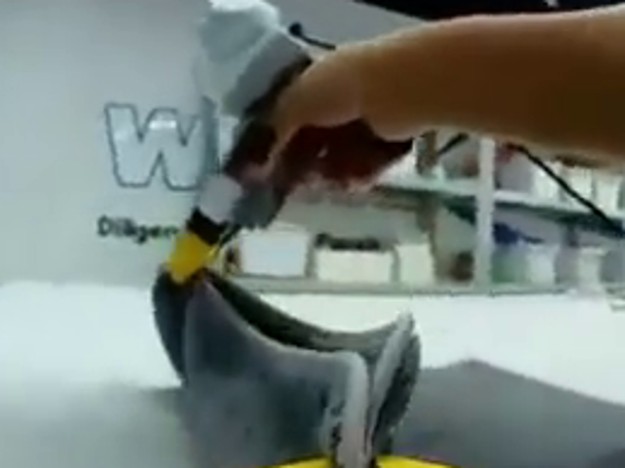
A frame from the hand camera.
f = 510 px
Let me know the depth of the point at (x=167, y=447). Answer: Looks like 25 cm.
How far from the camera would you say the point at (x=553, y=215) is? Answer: Depth: 393 cm.
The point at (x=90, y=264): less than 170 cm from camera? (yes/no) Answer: no
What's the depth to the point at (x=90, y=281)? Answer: Its depth is about 263 cm.
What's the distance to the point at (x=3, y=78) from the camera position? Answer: That's 243 cm.
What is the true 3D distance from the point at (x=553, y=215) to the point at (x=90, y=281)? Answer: Approximately 350 cm.
